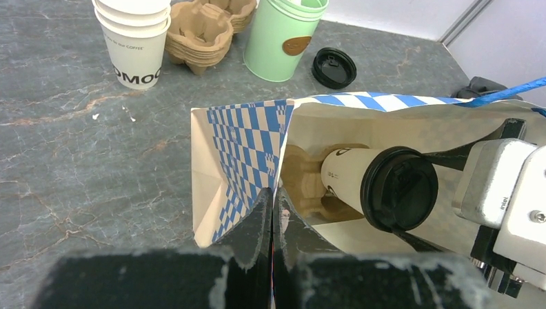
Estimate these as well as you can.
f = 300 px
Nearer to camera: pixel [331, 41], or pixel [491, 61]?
pixel [331, 41]

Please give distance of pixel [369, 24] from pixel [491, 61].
about 35.9 cm

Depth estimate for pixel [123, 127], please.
about 41.8 cm

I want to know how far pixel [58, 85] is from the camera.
about 42.1 cm

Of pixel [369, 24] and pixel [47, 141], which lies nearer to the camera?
pixel [47, 141]

